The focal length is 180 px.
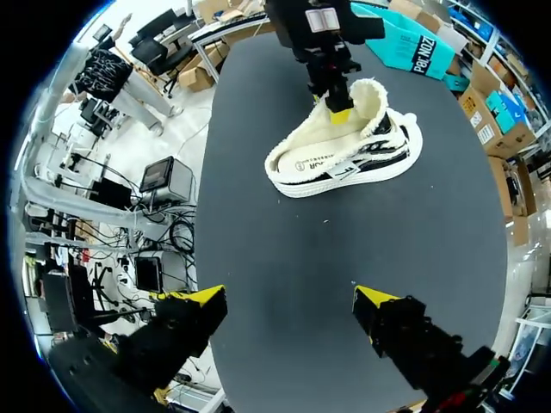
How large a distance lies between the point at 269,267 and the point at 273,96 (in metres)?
0.34

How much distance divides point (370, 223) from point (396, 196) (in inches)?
2.56

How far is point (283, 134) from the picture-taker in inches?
11.63

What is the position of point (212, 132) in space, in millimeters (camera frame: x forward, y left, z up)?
(324, 158, 184)

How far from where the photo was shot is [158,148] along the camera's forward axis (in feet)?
4.67

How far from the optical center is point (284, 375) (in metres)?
0.22

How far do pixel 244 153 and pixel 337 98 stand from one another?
0.19m

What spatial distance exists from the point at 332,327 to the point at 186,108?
7.062ft

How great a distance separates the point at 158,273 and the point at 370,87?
40.91 inches

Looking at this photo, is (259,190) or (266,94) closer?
(259,190)

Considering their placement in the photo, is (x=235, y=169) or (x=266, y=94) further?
(x=266, y=94)

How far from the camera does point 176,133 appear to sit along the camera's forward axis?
4.587 feet

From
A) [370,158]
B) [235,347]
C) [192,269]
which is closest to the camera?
[370,158]

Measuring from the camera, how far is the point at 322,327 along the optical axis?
0.23 m

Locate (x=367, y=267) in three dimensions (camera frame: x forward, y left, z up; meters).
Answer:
(0.237, -0.115, -0.068)

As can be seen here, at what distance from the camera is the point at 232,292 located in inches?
10.12

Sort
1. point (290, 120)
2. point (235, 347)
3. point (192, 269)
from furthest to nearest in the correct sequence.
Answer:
1. point (192, 269)
2. point (290, 120)
3. point (235, 347)

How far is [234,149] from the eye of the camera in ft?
1.00

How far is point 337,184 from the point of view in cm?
25.2

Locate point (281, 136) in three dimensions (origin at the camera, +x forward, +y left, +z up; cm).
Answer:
(29.5, 1.1, 14.7)

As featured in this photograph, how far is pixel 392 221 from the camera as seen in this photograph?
0.24 m

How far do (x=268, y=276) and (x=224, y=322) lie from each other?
0.11 m

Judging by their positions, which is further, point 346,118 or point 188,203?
point 188,203
